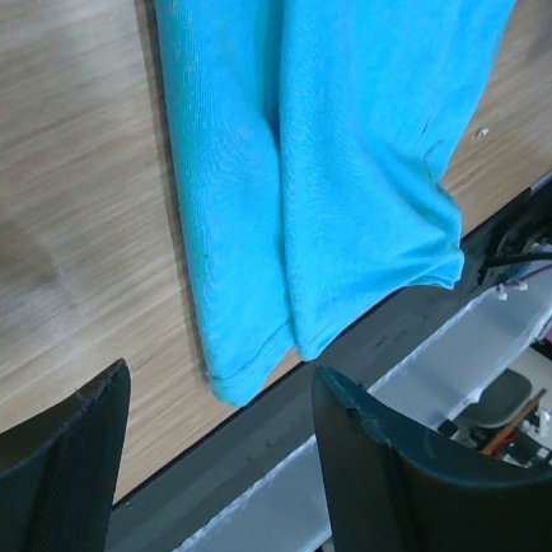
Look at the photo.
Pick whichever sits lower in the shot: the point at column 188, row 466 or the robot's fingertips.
The point at column 188, row 466
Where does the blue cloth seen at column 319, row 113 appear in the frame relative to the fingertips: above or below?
Above
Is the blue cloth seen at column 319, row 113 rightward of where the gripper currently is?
Yes
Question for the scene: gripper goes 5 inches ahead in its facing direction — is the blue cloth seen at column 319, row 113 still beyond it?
No
